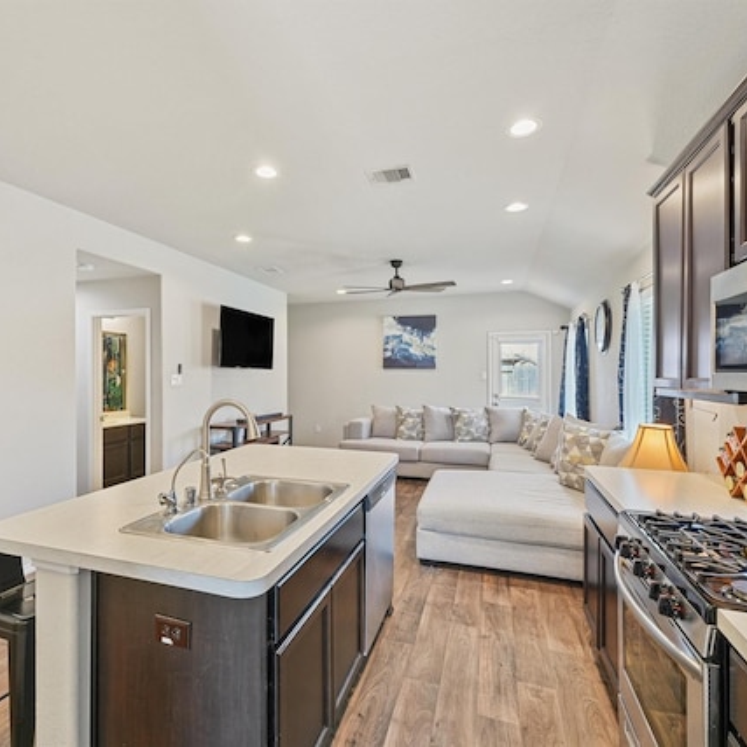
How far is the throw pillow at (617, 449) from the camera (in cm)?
310.5
